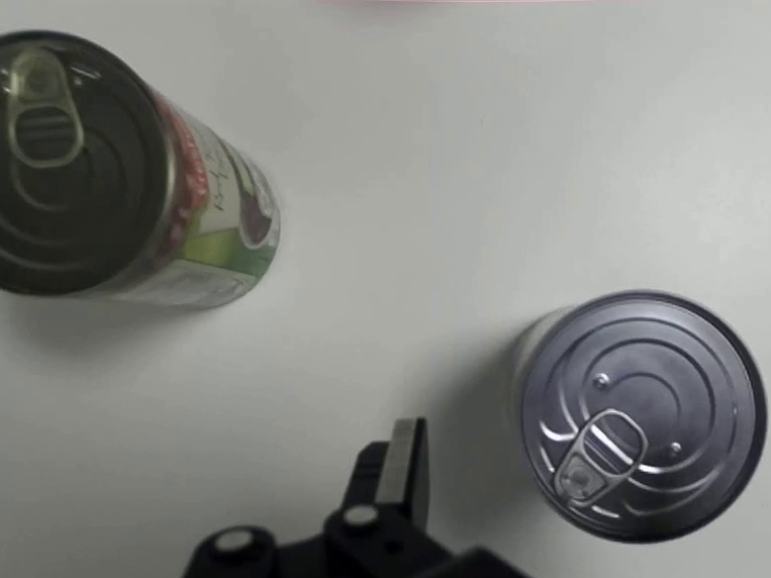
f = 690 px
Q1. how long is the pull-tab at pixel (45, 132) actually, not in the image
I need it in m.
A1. 0.033 m

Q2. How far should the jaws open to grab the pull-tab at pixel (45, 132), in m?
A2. 0.019 m

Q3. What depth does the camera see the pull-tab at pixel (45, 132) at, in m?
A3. 0.196 m

